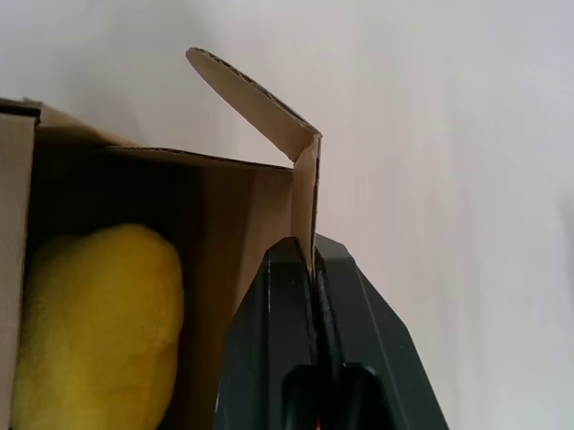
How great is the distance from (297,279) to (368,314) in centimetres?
1.4

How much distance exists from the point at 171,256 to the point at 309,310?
0.066 meters

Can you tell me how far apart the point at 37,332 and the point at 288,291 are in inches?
2.87

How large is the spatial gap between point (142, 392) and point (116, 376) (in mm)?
11

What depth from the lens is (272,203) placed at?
0.109 meters

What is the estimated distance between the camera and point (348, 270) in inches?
2.81

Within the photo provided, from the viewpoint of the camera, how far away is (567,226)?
0.604 ft

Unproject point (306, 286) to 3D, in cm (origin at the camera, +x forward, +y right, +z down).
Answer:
(6.8, 0.4, 1.3)

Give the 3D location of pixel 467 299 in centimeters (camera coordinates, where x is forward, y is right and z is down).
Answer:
(18.4, 8.9, 4.2)

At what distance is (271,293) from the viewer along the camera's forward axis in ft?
0.214

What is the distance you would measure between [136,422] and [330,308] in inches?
3.22

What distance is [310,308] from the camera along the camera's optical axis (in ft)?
0.210

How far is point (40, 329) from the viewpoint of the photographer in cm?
9.4

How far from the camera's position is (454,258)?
18.4cm

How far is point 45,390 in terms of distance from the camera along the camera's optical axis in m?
0.093

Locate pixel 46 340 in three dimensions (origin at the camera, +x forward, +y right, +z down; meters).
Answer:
(0.094, -0.063, 0.033)

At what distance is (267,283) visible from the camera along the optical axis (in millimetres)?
68
